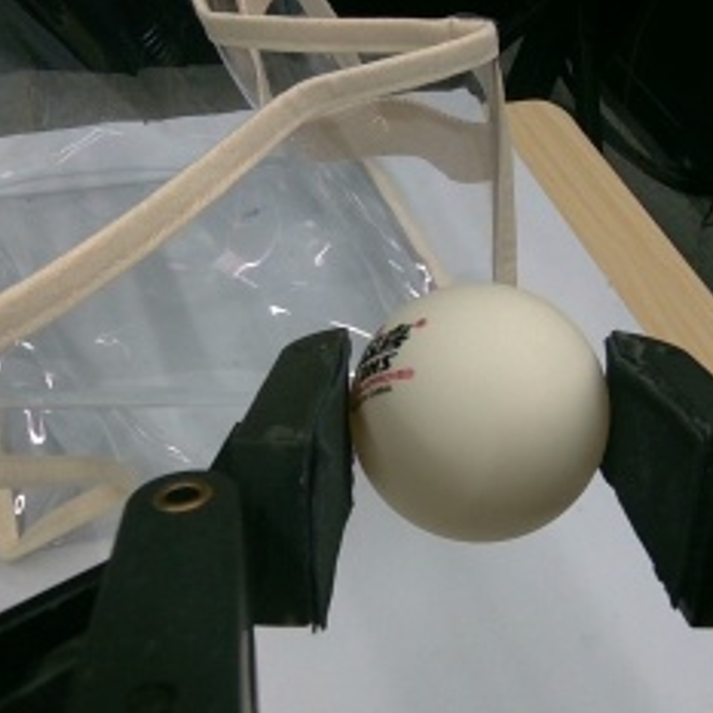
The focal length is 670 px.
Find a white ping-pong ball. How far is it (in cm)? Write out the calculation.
Position in the image: (481, 405)
Endpoints: (353, 413), (607, 413)
Apparent size = 607 - 353 = 254 px
Real size ≈ 3.5 cm
Depth = focal length × real size / apparent size = 670 × 3.5 / 254 = 9.2 cm
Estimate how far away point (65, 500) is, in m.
0.283
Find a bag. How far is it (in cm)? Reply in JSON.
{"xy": [4, 322], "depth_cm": 13.1}
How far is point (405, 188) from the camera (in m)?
0.436
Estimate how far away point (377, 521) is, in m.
0.311
